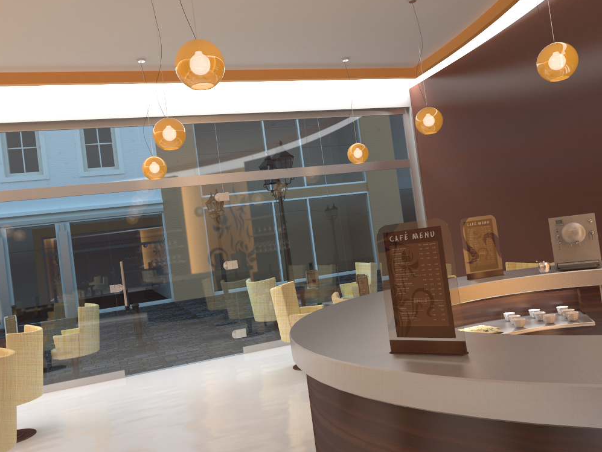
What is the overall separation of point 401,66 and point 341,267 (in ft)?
10.7

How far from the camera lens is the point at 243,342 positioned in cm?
778

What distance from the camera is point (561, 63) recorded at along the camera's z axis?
405 centimetres

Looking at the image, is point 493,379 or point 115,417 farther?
point 115,417

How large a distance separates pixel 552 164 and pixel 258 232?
4.05 m

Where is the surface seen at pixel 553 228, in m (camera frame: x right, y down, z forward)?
(1.65, 0.02, 3.50)

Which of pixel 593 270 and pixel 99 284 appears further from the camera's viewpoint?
pixel 99 284

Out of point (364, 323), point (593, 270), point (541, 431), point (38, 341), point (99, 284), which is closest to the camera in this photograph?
point (541, 431)

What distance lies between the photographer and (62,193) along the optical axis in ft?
23.3

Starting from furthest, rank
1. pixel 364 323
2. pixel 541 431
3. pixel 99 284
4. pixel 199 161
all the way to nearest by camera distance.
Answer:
pixel 199 161
pixel 99 284
pixel 364 323
pixel 541 431

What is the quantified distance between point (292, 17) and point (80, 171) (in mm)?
3514

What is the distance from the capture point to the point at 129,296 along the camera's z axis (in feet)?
24.0

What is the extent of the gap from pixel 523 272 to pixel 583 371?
2.45 metres

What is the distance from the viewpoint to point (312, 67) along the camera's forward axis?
7797mm

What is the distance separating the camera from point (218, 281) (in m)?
7.72

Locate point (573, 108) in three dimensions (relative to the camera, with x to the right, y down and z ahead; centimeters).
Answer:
(288, -124, 565)

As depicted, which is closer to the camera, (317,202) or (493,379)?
(493,379)

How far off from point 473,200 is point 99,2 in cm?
538

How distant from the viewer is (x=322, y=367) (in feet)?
6.03

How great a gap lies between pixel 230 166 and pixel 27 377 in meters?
3.99

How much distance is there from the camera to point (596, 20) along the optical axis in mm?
5144

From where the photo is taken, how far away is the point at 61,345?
6.98m

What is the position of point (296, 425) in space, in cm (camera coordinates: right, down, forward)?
(-4, 165, 443)
